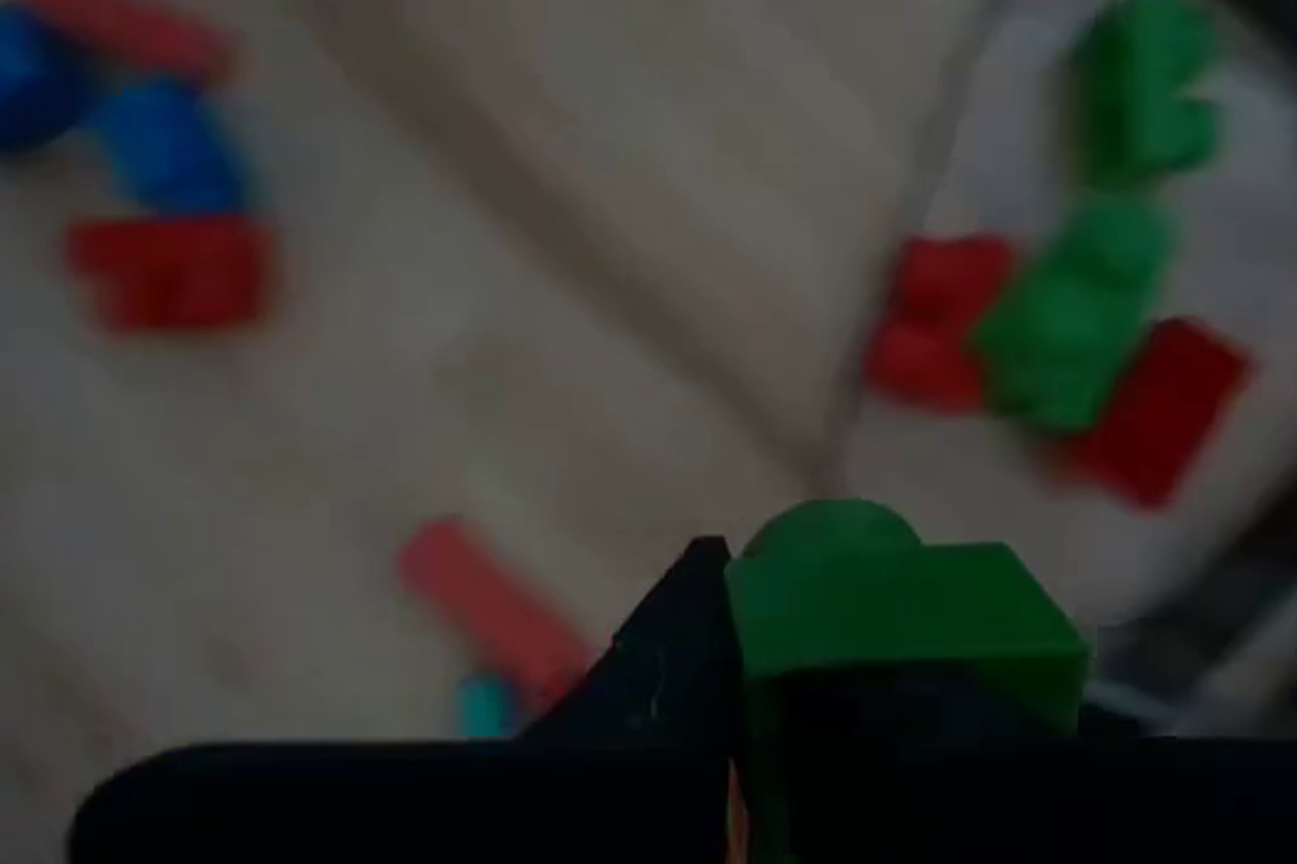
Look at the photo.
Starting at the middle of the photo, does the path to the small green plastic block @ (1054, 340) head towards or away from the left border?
away from
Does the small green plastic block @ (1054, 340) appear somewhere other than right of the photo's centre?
no
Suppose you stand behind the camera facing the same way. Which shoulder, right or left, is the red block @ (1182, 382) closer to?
right
